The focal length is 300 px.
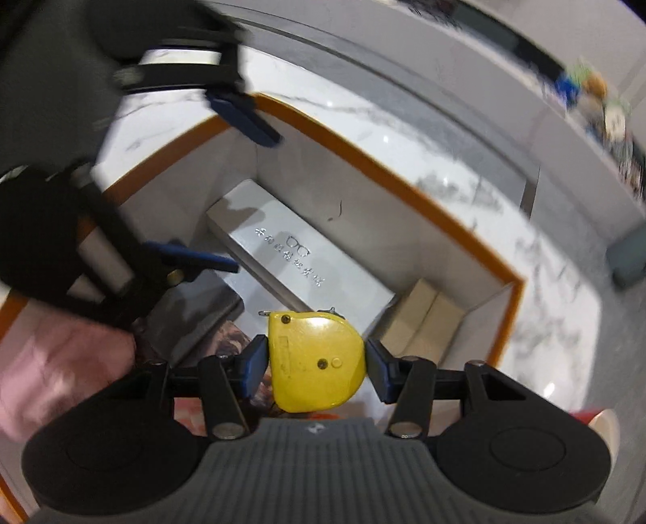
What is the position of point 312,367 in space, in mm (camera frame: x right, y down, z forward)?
(-7, 38, 121)

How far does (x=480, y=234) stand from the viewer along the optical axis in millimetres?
343

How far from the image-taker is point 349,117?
40.3 centimetres

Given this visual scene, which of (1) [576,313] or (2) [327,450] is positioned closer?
(2) [327,450]

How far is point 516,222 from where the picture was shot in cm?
36.7

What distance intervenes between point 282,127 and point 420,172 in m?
0.233

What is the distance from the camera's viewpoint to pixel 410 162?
38.0 cm

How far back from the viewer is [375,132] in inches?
15.66

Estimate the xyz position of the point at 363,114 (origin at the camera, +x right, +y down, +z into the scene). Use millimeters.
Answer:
(54, -250, 412)

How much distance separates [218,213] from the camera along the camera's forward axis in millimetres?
247

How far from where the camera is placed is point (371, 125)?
402 mm

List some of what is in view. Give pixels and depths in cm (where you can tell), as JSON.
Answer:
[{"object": "yellow tape measure", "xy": [315, 358], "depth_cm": 12.2}, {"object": "orange-rimmed box", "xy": [424, 198]}]

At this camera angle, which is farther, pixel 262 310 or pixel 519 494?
pixel 262 310

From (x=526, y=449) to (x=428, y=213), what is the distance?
0.168 m

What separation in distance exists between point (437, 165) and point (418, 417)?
40.1 cm

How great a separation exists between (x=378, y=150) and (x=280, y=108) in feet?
0.726

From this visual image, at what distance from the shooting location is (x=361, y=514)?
35 mm

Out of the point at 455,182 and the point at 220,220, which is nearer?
the point at 220,220
